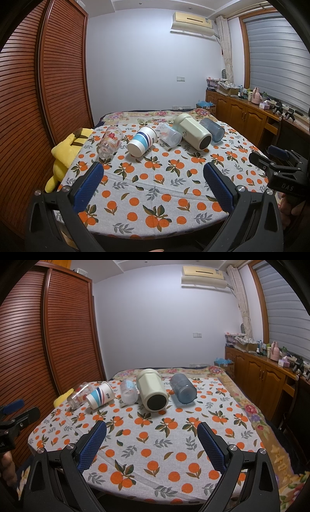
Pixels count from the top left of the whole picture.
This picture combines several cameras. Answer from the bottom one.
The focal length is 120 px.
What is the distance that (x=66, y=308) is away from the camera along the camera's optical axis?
0.692 metres

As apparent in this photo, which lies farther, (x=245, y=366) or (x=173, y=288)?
(x=173, y=288)

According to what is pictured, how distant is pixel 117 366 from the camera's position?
244.3 cm

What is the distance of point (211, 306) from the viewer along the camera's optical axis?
1652 millimetres

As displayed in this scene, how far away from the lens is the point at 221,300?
1538mm

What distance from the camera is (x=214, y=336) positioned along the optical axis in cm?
190.4

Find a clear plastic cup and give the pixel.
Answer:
(128, 391)

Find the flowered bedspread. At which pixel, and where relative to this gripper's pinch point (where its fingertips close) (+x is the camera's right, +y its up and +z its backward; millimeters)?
(252,411), offset (685, -121, -459)

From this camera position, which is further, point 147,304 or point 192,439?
point 147,304

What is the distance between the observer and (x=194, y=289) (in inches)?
60.93

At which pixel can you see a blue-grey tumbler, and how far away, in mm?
(183, 388), 332 mm

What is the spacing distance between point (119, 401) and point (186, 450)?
272mm

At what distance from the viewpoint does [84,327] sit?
1031mm

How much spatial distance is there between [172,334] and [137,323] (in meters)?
0.676

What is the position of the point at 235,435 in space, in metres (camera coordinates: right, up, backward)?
(0.193, -0.108, -0.209)

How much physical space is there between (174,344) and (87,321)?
61.15 inches

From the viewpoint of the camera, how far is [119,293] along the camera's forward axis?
1.731 metres

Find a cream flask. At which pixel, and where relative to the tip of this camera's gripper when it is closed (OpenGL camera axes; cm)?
[152,391], offset (0.0, 3.0, -17.5)

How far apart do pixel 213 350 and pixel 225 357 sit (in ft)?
1.001

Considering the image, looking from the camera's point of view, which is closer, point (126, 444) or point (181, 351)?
point (126, 444)

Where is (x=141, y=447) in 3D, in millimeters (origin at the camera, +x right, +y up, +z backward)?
(-21, -123, -225)
